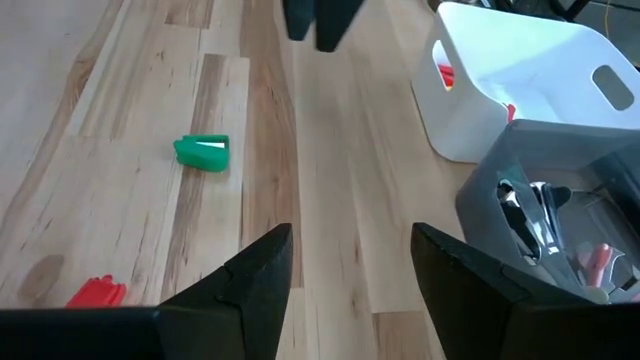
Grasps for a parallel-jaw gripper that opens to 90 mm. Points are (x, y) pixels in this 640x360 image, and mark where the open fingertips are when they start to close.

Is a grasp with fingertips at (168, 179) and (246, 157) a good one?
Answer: No

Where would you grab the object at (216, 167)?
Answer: [[181, 125], [231, 194]]

